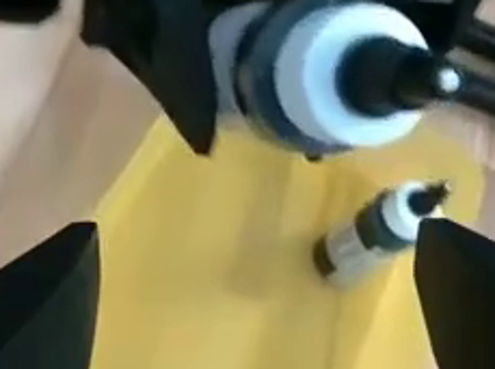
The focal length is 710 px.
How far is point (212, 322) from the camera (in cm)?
40.9
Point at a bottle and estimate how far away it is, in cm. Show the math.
Pixel: (377, 234)
Edge pixels: (368, 206), (402, 250)
Apparent size = sqrt((402 - 368)**2 + (250 - 206)**2) = 56 px
Real size ~ 3.0 cm
Depth = focal length * real size / apparent size = 710 * 3.0 / 56 = 38.0 cm
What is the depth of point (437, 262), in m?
0.099
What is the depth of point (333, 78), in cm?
12.9
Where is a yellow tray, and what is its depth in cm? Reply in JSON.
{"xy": [258, 367], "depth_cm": 40.4}
